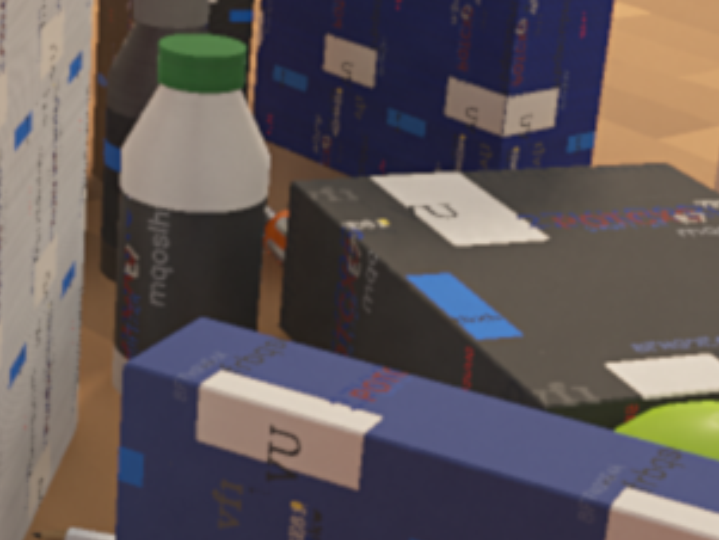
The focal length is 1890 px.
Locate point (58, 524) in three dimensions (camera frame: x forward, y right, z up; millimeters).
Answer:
(582, -93, -79)

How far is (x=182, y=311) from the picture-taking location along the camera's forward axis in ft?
2.14

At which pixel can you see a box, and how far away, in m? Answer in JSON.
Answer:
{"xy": [643, 318], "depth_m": 0.621}

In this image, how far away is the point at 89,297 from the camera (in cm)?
75.8

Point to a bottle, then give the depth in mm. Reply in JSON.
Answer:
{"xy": [189, 201], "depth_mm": 638}

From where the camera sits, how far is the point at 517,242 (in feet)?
2.23

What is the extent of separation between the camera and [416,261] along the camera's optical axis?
0.65 m

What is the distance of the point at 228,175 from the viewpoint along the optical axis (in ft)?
2.09

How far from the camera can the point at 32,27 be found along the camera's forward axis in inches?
20.01

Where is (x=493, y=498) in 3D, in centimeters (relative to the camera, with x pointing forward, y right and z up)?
(44.2, 3.1, -5.3)

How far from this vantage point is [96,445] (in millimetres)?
635

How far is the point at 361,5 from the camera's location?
0.90m
